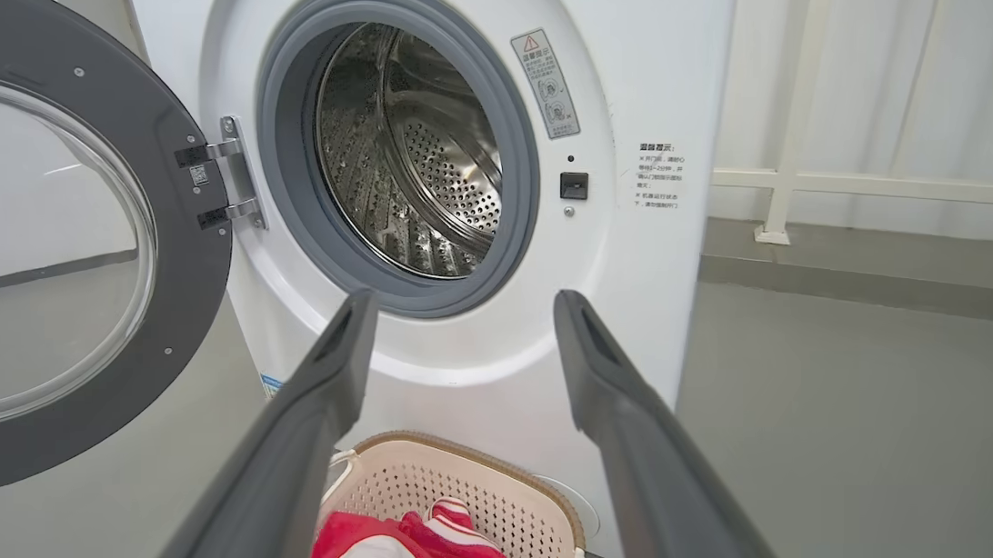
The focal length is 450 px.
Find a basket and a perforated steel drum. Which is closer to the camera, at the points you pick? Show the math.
Basket: pixel (409, 468), depth: about 59.2 cm
Perforated steel drum: pixel (405, 143), depth: about 87.1 cm
Comparison: 59.2 < 87.1
Answer: basket
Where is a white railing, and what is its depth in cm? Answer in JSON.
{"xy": [781, 179], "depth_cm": 106.3}
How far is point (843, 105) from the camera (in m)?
1.002
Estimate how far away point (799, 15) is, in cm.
96.6
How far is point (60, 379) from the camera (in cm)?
44.3
